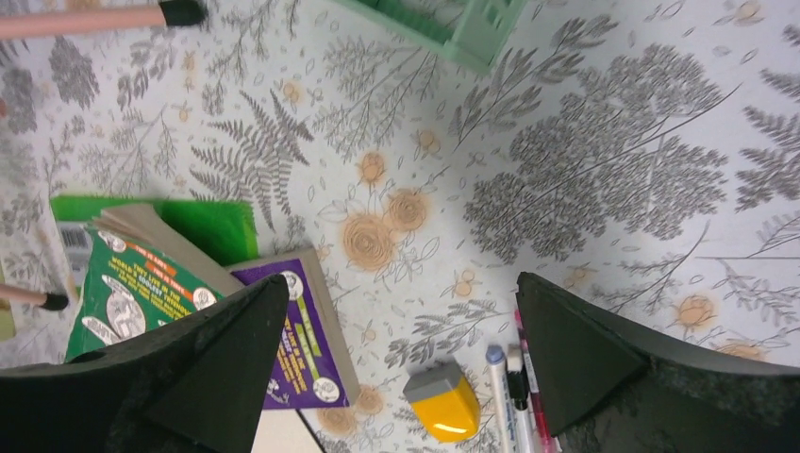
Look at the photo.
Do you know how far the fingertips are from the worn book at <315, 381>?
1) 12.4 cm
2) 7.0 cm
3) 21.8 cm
3
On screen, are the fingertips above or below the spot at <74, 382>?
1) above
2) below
1
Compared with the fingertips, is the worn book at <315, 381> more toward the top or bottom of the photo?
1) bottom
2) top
1
